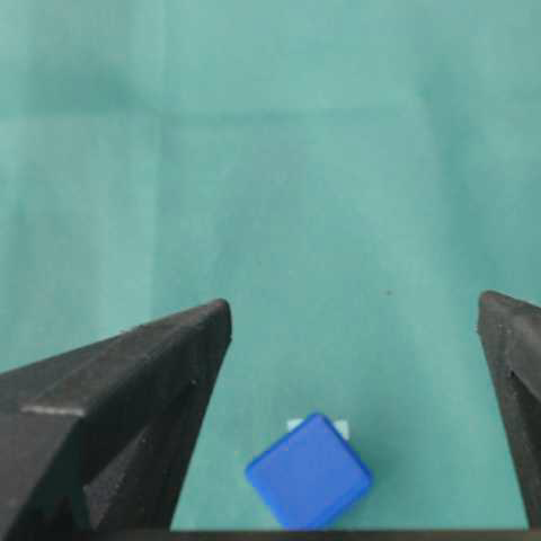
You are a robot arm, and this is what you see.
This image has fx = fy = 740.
<question>need width of the blue block at (x=310, y=471)
Answer in cm. Format: JSON</question>
<answer>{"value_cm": 3.7}</answer>
